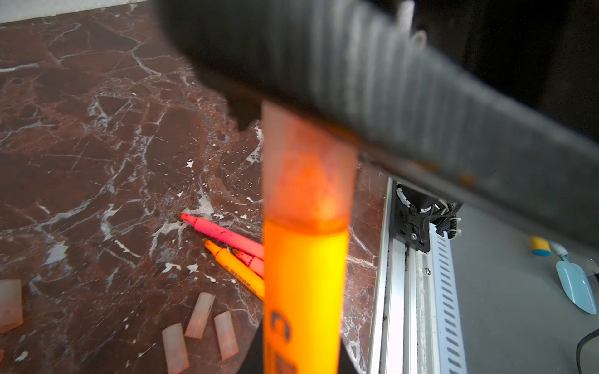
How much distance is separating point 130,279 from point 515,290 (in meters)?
0.57

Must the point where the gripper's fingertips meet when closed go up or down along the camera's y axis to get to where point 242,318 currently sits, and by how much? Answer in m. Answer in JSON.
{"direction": "down", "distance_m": 0.080}

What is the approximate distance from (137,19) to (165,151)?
387 millimetres

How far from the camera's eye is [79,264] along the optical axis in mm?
206

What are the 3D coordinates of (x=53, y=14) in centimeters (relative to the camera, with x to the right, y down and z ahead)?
(-47.6, -31.1, 40.8)

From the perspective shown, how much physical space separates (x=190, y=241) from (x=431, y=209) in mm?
403

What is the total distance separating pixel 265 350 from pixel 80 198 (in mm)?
300

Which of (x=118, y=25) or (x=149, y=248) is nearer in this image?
(x=149, y=248)

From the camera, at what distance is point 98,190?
9.80 inches

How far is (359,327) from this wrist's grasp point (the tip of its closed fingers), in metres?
0.21

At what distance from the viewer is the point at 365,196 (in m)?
0.38

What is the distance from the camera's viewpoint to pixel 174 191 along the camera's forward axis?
0.28 meters

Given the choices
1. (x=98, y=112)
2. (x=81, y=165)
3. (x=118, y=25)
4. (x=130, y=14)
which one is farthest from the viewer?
(x=130, y=14)

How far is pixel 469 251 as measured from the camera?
383mm

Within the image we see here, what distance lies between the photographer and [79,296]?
0.19 m

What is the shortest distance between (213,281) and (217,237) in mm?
46

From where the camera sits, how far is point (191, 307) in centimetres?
21.5

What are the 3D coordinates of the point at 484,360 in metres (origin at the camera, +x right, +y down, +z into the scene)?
(0.247, 0.217, 0.279)

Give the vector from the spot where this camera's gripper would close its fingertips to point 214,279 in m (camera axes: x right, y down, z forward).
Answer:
(-0.093, 0.047, 0.141)

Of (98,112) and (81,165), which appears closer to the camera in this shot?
(81,165)

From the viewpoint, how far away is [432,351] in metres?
0.26

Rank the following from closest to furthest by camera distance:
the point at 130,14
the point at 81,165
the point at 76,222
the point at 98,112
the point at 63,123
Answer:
the point at 76,222
the point at 81,165
the point at 63,123
the point at 98,112
the point at 130,14

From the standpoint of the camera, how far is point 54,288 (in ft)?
0.63

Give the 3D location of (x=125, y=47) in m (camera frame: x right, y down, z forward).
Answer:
(-0.337, -0.251, 0.408)

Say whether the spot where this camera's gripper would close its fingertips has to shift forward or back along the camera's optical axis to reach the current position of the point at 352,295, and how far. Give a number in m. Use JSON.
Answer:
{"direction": "forward", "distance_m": 0.181}

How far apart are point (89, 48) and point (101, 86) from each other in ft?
0.35

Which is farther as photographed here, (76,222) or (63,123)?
(63,123)
